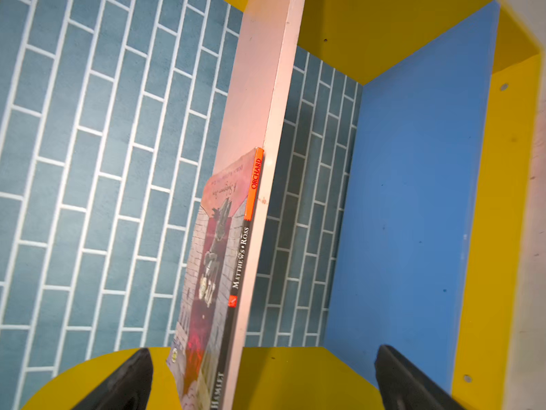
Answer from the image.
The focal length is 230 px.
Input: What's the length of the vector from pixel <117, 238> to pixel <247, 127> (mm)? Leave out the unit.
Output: 320
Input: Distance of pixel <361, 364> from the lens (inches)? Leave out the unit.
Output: 13.6
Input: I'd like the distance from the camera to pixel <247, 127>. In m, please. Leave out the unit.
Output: 0.207
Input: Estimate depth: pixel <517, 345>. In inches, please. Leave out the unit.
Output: 12.3
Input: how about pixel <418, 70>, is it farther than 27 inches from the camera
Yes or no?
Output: No
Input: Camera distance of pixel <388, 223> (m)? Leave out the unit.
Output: 0.366
